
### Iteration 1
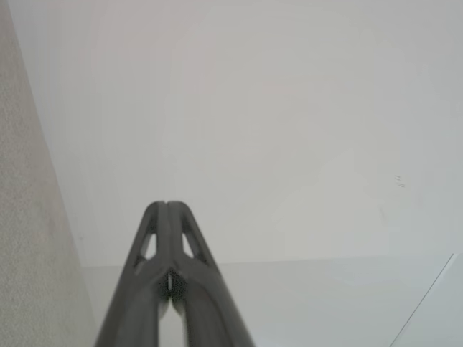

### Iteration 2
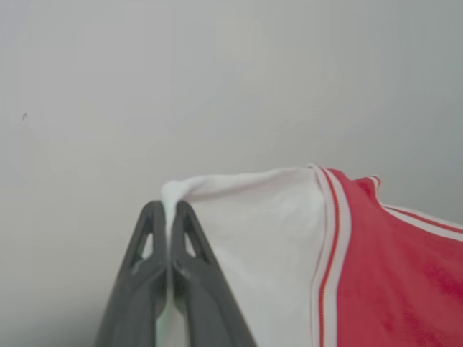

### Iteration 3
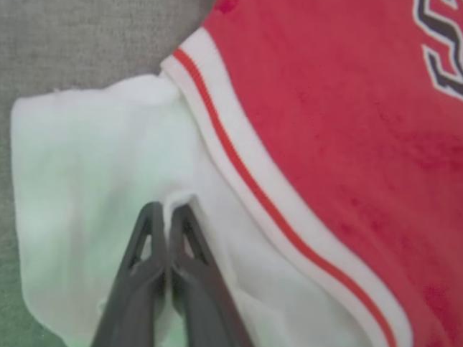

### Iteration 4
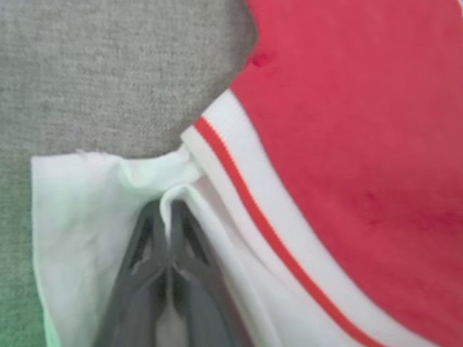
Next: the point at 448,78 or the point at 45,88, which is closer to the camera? point at 45,88
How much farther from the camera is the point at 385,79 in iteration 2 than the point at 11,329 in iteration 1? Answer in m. 0.212
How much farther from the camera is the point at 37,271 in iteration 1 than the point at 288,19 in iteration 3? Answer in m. 0.237
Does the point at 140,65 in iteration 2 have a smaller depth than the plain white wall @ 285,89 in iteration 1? yes
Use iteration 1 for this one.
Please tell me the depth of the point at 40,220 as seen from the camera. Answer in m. 0.376
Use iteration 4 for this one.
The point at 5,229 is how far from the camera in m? 0.074
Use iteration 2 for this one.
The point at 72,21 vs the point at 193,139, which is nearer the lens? point at 72,21
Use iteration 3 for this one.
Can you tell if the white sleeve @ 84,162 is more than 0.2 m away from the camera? no
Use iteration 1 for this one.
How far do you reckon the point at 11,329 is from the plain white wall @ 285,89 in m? 0.440
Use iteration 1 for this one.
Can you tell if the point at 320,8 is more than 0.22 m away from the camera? yes
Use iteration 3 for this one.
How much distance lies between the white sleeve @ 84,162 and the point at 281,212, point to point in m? 0.060
